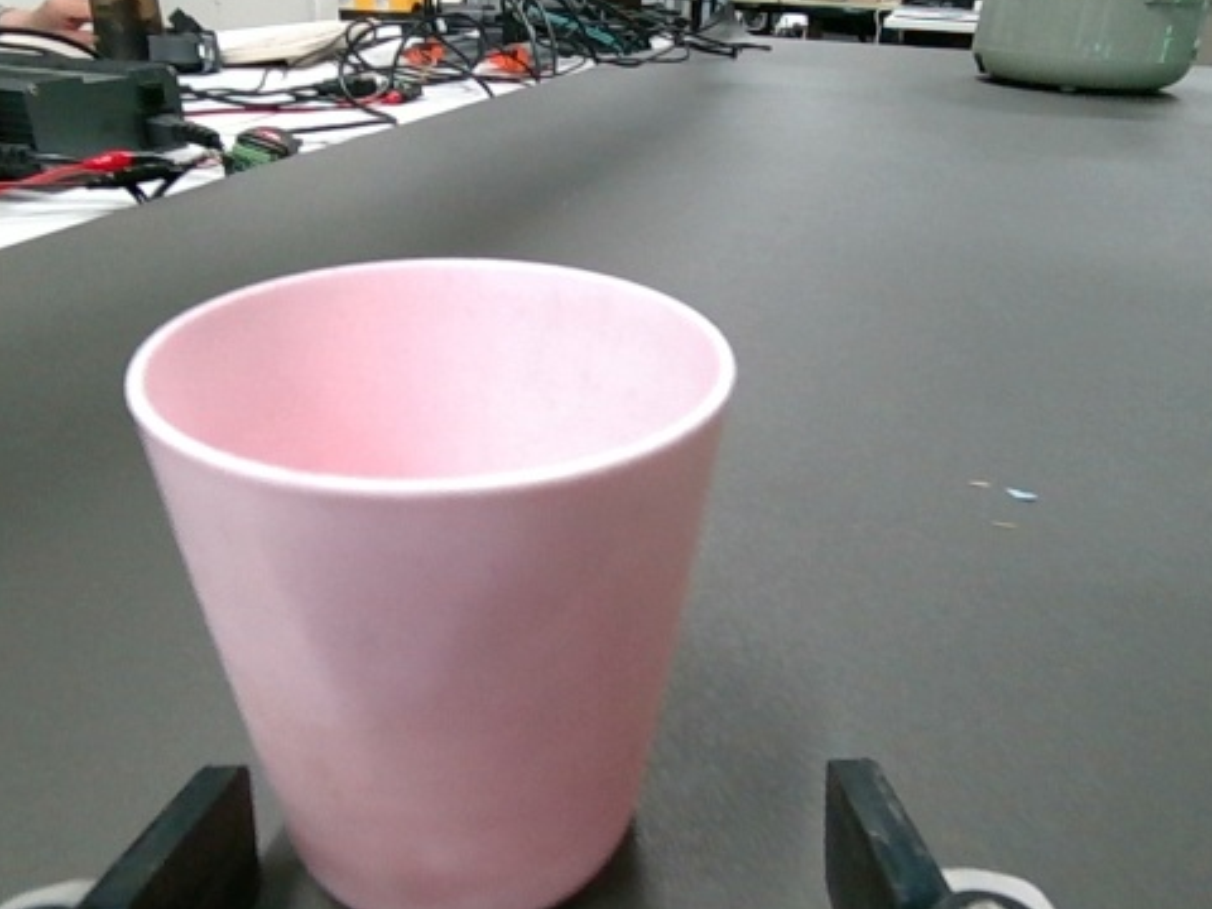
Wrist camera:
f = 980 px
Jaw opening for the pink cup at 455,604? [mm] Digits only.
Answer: 64
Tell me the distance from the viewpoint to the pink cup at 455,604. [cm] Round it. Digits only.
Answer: 10
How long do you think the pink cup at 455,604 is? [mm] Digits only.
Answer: 98
